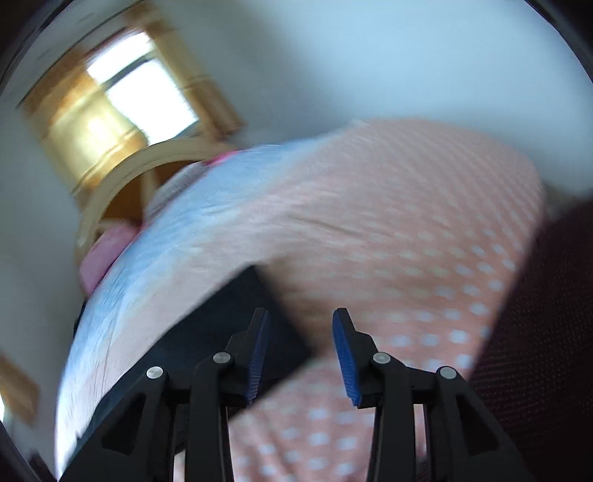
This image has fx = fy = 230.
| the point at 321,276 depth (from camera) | 19.6 centimeters |
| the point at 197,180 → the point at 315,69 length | 104.5 centimeters |
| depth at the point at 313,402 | 13.0 centimeters |
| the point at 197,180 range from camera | 129.7 centimeters |
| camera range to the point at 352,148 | 36.8 centimeters |
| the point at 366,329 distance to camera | 14.9 centimeters |
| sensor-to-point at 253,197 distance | 45.2 centimeters |
